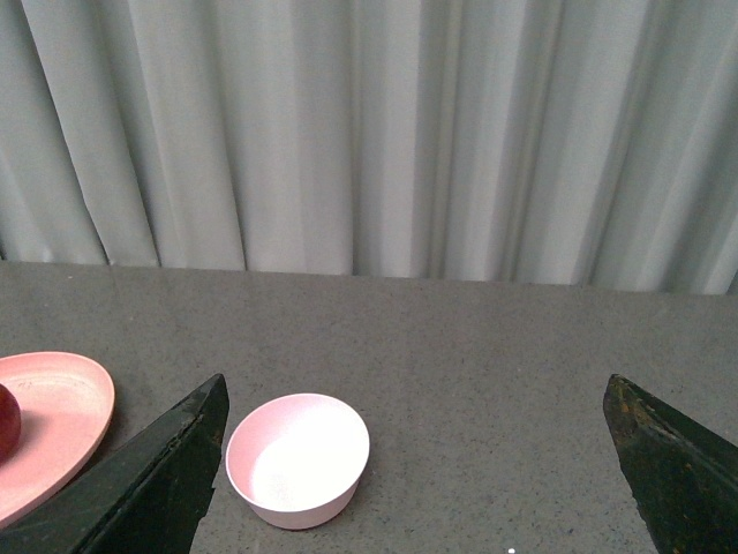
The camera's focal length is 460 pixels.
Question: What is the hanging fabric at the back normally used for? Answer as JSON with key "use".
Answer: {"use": "covering a window or screening off an area"}

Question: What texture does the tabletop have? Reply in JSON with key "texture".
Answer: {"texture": "speckled"}

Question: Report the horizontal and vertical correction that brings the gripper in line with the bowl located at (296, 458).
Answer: Left: 0.077m / down: 0.290m

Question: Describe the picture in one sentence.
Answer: A small pale pink bowl sits on a dark grey table between two black gripper fingers, with a pink plate holding a dark red round object at the left and a grey curtain behind.

